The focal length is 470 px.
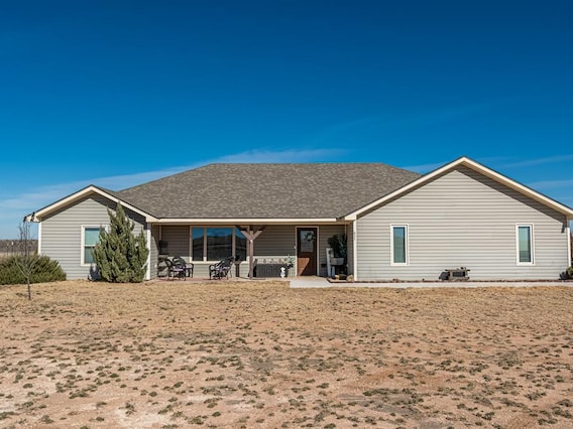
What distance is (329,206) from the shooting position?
2082cm

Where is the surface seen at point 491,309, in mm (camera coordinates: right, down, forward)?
(5327, 2474, 12053)

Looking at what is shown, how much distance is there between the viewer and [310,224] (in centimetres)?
2057

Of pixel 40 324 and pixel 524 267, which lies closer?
pixel 40 324

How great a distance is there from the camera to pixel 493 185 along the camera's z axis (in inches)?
720

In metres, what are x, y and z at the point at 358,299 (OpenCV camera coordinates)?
(2.13, 2.52, 13.83)

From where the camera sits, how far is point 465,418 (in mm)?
5130

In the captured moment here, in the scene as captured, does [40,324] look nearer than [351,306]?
Yes

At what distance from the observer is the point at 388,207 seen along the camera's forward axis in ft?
60.3

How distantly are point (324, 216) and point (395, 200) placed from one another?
10.2 ft

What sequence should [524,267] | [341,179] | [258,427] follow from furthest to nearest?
1. [341,179]
2. [524,267]
3. [258,427]

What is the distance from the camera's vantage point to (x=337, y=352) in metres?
7.96

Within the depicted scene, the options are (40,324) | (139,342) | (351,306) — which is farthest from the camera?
(351,306)

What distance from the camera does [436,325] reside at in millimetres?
10168

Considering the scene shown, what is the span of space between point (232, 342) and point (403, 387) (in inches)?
140

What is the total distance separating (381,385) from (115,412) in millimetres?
3343

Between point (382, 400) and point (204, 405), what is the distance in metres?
2.15

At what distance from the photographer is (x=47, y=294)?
49.5 feet

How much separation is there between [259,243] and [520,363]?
14.6 metres

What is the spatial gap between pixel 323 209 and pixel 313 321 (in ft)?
33.3

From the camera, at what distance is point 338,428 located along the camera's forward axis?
4.89 meters

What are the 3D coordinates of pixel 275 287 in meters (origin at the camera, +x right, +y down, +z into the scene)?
(-0.37, 2.60, 16.70)
